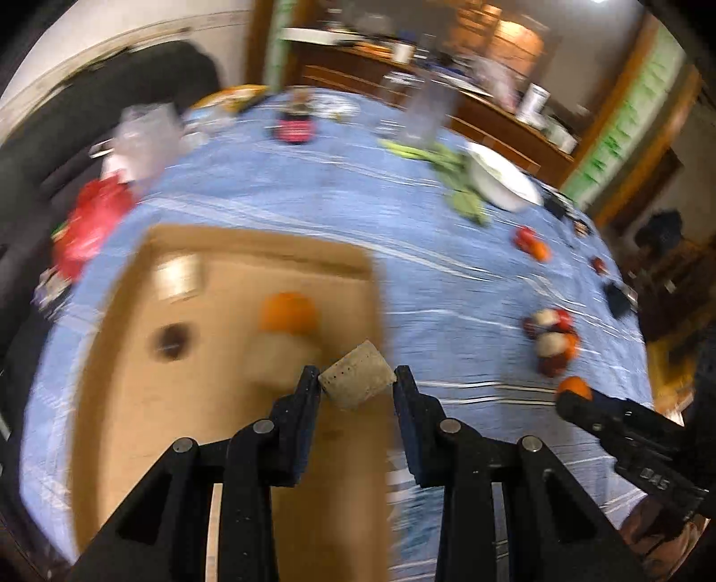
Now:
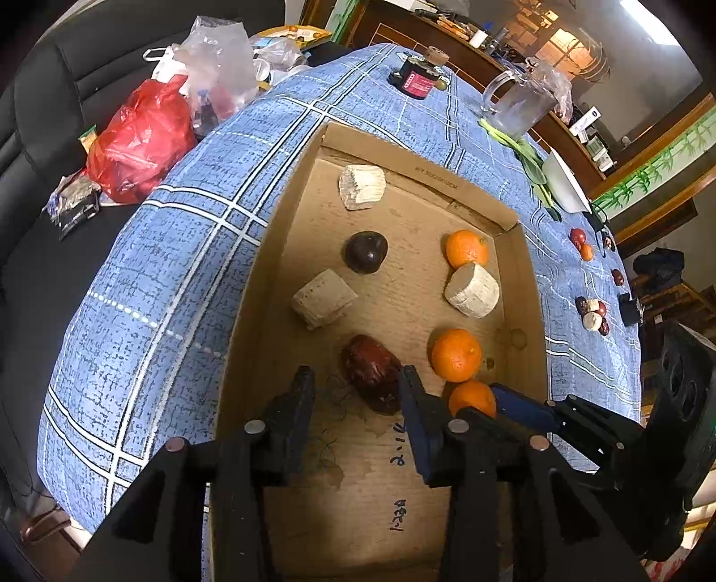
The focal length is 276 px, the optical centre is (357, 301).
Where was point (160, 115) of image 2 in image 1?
[106, 212]
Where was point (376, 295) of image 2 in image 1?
[187, 377]
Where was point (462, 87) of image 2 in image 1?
[371, 110]
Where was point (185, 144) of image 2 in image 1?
hidden
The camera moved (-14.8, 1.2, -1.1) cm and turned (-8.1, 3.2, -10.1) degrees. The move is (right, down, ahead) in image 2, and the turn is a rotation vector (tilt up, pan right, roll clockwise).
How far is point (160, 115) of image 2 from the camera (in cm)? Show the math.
Same point in image 1: (106, 212)
Lens distortion: too large to triangulate
Depth by eye ≈ 33.0 cm
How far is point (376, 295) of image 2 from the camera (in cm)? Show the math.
Same point in image 1: (187, 377)
Lens distortion: too large to triangulate
Depth by eye ≈ 17.3 cm
